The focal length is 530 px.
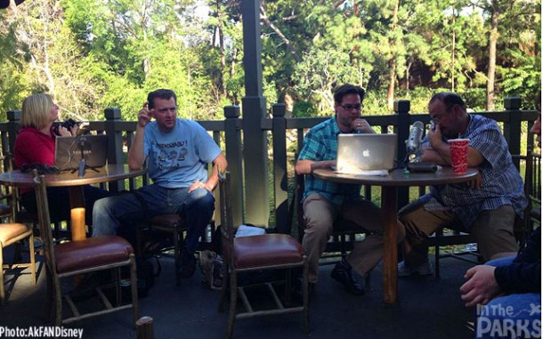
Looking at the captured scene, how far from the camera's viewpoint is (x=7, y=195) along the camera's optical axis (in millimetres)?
3943

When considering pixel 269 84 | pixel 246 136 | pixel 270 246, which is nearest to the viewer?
pixel 270 246

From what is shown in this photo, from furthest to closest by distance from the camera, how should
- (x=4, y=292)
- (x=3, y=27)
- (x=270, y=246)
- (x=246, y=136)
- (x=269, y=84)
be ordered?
(x=269, y=84) > (x=3, y=27) > (x=246, y=136) > (x=4, y=292) > (x=270, y=246)

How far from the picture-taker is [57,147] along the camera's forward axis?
3.36 meters

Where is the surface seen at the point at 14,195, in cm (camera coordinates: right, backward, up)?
(-195, -399, -20)

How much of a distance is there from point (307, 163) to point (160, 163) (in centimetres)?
106

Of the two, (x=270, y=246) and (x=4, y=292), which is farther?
(x=4, y=292)

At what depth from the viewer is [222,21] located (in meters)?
26.7

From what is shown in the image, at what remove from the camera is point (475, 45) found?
2347 centimetres

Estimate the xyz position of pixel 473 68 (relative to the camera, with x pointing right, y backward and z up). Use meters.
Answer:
(9.09, -23.73, 4.58)

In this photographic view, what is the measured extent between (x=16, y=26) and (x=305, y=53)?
1254 cm

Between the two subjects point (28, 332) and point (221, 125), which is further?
point (221, 125)

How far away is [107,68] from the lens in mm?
26484

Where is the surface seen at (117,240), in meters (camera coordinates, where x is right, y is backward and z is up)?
(-0.82, -2.83, -0.38)

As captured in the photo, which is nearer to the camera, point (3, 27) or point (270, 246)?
point (270, 246)

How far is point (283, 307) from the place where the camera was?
9.25 ft

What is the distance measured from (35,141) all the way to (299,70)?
21.7 m

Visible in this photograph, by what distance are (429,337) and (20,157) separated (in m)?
2.82

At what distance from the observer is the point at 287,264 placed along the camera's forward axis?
104 inches

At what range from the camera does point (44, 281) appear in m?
3.58

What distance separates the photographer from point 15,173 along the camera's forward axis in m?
3.52

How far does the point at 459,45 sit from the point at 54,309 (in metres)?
23.3

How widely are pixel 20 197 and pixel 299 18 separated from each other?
2398cm
